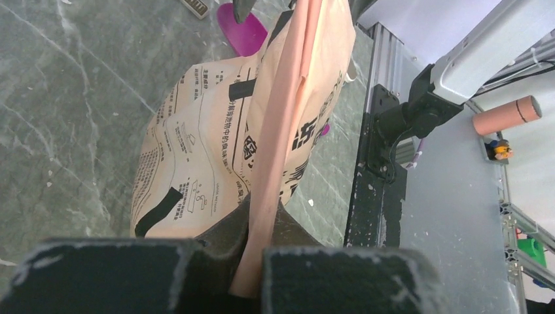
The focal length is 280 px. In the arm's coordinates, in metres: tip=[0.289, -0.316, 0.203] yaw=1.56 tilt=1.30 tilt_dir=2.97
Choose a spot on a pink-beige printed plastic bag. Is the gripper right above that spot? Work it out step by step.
Pink-beige printed plastic bag: pixel (197, 161)
Spot straight below the gripper: (180, 229)
Error right in the image ≈ -0.025 m (measured in the arm's xy plane; from this camera angle, the point appears right of the landing spot)
Error up in the image ≈ 0.028 m
Image right, in the arm's axes = (cos(yaw), sin(yaw)) = (cos(1.56), sin(1.56)) = (0.011, 1.000)
Image up, in the arm's axes = (-sin(yaw), cos(yaw)) = (-1.000, 0.011)
Move = error right * image right + error up * image up = -0.025 * (0.011, 1.000) + 0.028 * (-1.000, 0.011) = (-0.028, -0.025) m
Goal = tip + move = (0.289, -0.316) + (-0.028, -0.025) = (0.261, -0.341) m
Length of the move = sqrt((-0.028)^2 + (-0.025)^2) = 0.038 m
Lined up (within 0.02 m)? 0.038 >= 0.02, so no
